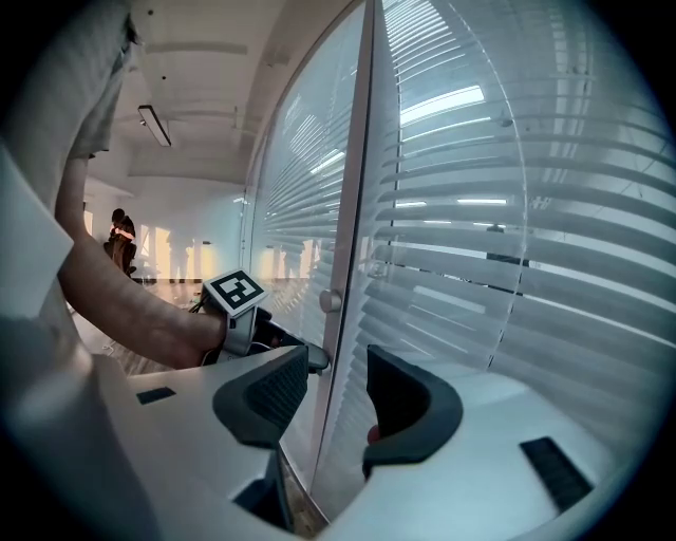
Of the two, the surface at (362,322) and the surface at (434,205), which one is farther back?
surface at (362,322)

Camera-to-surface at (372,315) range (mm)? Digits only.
194

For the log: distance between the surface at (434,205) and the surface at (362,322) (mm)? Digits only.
162

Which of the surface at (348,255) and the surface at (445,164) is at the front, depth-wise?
surface at (445,164)

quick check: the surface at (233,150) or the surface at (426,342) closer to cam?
surface at (426,342)

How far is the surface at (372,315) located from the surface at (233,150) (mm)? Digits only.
4864

